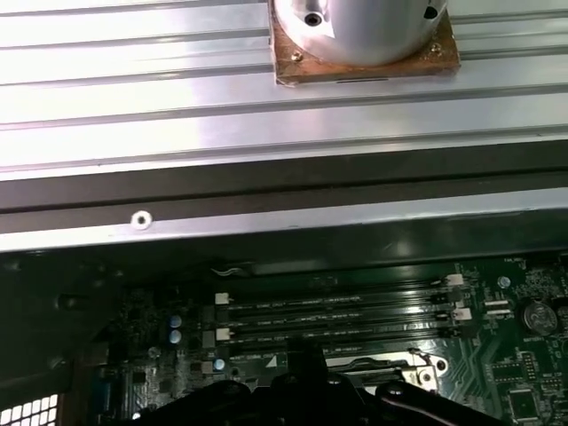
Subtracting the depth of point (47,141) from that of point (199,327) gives -2.5 inches.
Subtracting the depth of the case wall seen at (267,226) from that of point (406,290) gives 5.5 inches.
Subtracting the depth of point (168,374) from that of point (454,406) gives -4.6 inches.
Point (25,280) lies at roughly 4.7 inches from the camera.
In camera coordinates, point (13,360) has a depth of 5.0 inches.
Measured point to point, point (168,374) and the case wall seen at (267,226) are 6.8 inches apart.
